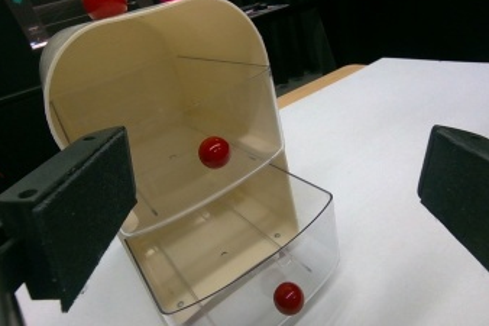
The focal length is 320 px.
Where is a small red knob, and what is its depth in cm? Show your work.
Position in the image: (287, 293)
Edges: (274, 298), (303, 298)
Size in pixels = 303 − 274 = 29 px
Physical size ≈ 1.6 cm
Depth = focal length × physical size / size in pixels = 320 × 1.6 / 29 = 17.7 cm
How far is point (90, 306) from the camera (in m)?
0.28
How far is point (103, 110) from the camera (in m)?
0.30
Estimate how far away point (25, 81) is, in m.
1.65
